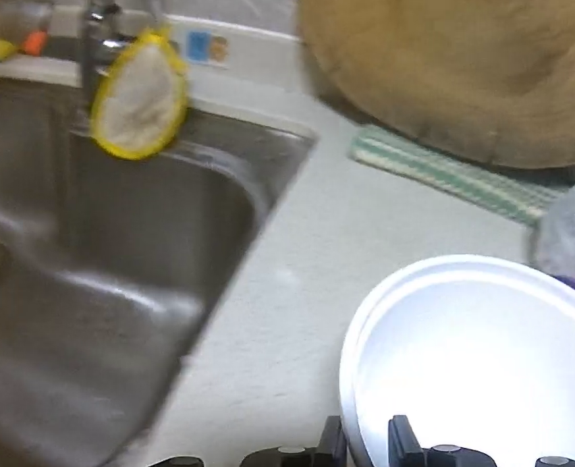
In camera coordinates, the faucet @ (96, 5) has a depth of 0.420m.
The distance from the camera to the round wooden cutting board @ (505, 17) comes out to 0.384m.
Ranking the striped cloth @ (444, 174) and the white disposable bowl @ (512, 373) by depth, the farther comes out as the striped cloth.
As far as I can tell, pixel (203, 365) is 0.241m from the camera.
